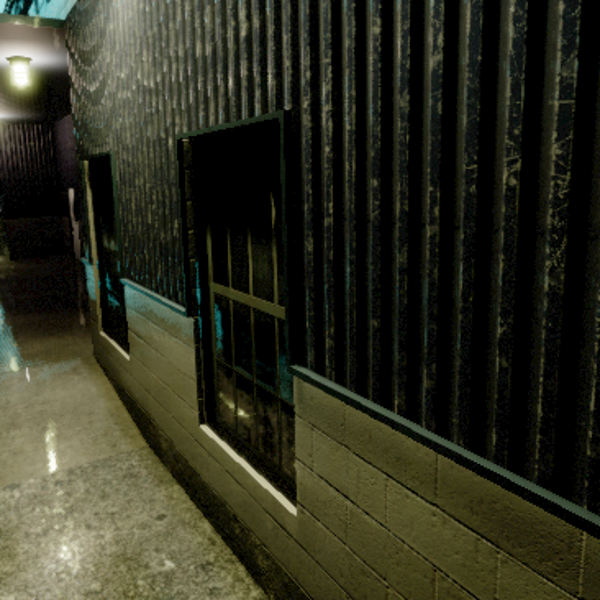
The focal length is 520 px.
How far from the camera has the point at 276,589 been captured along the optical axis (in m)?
3.92

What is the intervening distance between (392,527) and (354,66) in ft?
7.33

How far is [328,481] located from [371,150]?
73.9 inches

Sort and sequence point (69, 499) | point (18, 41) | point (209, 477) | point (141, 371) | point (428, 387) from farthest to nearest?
point (18, 41)
point (141, 371)
point (69, 499)
point (209, 477)
point (428, 387)

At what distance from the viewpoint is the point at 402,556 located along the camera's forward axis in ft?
9.02

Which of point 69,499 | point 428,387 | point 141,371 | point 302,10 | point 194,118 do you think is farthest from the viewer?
point 141,371

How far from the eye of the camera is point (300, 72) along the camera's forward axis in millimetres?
2768

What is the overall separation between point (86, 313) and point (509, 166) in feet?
32.6

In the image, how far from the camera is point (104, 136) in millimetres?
5920

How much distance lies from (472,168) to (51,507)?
4.86 meters

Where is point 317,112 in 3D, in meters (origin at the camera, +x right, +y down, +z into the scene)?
(0.08, -0.98, 2.71)

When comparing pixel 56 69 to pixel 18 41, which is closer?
pixel 18 41

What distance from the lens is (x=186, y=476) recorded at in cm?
517

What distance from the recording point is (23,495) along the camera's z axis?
5.06m

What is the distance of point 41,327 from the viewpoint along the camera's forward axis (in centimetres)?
948

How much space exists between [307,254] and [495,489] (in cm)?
143

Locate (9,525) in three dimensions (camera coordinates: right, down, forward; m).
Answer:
(-2.69, 2.07, 4.63)

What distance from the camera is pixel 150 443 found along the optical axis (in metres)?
6.04

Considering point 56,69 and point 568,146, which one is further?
point 56,69

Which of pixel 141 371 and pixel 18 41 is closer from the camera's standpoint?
pixel 141 371

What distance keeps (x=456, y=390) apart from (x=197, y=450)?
3.13 meters

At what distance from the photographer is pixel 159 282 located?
5021 mm

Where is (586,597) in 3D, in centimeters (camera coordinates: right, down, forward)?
(94, 99, 202)
